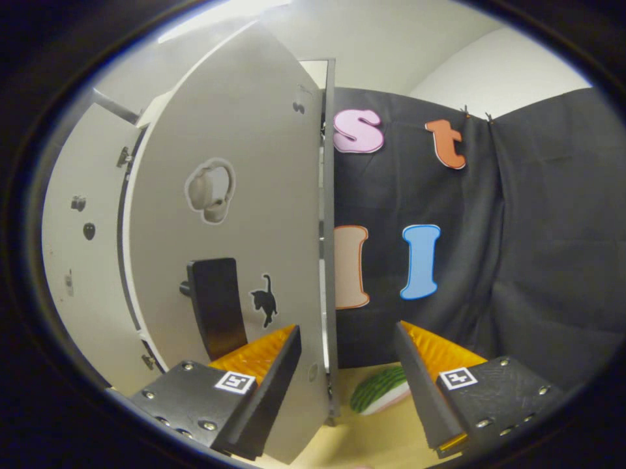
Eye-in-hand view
Estimate the distance between the camera and the spot at (458, 250). (Unit: cm) Tell me briefly.
I'd estimate 67.4 centimeters.
Estimate the distance between the camera and the spot at (300, 146). (Unit: cm) Tell me briefly.
I'd estimate 26.7 centimeters.
Estimate the distance between the camera and the spot at (515, 210). (Unit: cm) Tell me briefly.
I'd estimate 59.1 centimeters.
Estimate the distance between the camera and the spot at (470, 346). (Unit: cm) Tell me briefly.
I'd estimate 67.2 centimeters.
